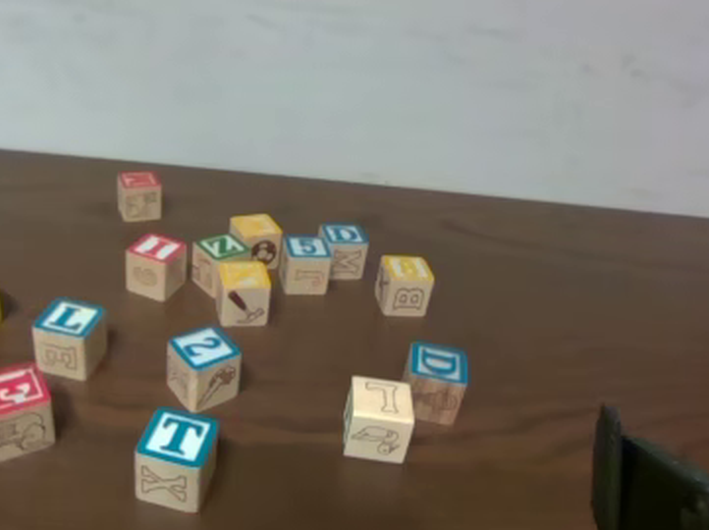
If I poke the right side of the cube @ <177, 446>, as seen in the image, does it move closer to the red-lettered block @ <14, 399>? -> yes
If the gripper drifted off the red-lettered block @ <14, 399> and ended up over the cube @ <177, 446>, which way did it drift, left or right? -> right
